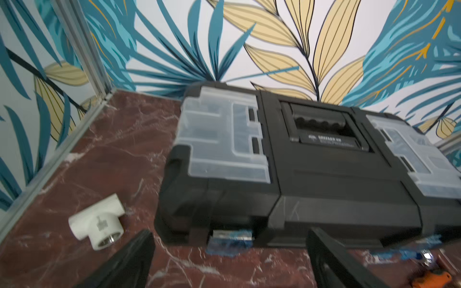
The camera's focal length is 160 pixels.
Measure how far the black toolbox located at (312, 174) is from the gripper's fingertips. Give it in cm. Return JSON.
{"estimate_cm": 12.1}
